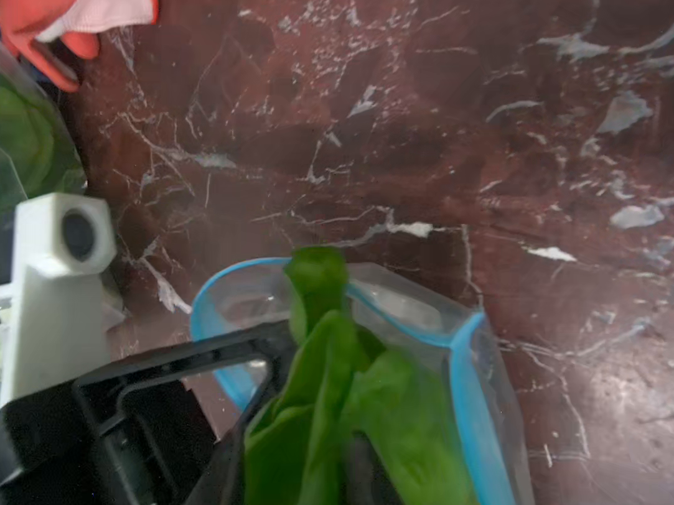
So is the spot at <424, 183> further from the camera than 3.7in, would you say? Return a boolean.
Answer:
true
So is the spot at <345, 92> further from the camera than 4in, would you say? Return a boolean.
Answer:
true
So is the spot at <557, 127> further from the camera than 3.3in, would you say? Return a boolean.
Answer:
true
